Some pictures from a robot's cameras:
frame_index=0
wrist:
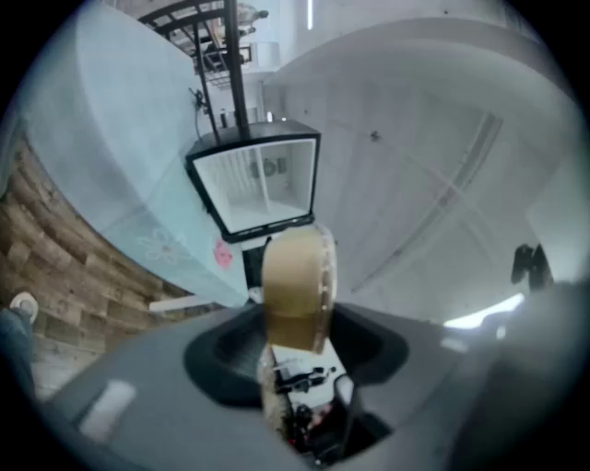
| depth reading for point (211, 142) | 0.382m. |
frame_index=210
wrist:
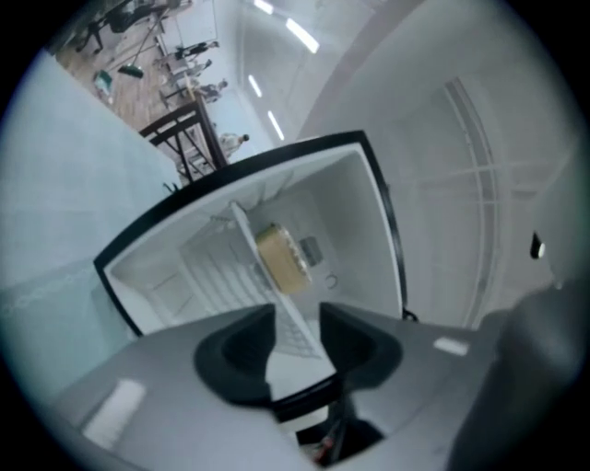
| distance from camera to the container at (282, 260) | 0.190m. |
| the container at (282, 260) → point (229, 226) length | 0.207m. |
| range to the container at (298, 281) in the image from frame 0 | 0.085m. |
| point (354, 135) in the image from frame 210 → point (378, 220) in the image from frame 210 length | 0.138m. |
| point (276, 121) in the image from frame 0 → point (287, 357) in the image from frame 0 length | 5.104m. |
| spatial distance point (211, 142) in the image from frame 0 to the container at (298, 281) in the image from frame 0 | 0.545m. |
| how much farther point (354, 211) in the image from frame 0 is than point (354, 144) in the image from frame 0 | 0.939m. |
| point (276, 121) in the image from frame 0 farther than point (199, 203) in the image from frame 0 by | 0.096m. |
